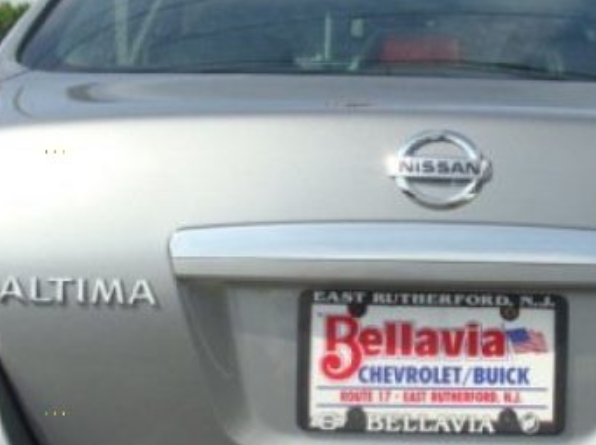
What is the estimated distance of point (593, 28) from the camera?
2902mm

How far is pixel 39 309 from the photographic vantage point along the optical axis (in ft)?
7.20

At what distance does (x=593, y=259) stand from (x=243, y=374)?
51 centimetres

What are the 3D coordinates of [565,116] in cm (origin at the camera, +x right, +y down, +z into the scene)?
(38, -15, 226)

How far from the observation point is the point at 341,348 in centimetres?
217

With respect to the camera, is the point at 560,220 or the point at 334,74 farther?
the point at 334,74

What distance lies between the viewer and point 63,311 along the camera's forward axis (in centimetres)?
219

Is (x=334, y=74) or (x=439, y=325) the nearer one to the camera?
(x=439, y=325)

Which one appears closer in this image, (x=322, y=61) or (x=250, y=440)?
(x=250, y=440)

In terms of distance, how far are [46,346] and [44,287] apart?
0.27ft

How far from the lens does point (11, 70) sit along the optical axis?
2.80 meters

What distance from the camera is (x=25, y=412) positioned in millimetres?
2198

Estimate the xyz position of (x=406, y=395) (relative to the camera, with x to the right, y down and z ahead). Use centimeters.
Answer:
(15, 24, 218)

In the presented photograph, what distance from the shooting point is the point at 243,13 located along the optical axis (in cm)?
292

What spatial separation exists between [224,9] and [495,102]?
2.54ft

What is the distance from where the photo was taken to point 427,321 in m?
2.17

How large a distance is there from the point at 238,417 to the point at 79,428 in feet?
0.73

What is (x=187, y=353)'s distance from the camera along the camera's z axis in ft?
7.08

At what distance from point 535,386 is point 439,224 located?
266 millimetres

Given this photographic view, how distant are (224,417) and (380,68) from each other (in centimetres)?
80

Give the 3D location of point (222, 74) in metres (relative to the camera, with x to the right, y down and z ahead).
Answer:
(-0.12, -0.24, 2.60)
